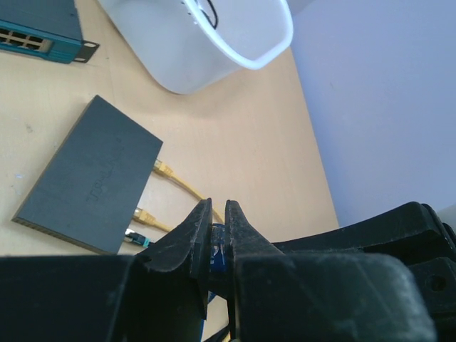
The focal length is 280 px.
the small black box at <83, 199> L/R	left
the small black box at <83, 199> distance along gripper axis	3.0 inches
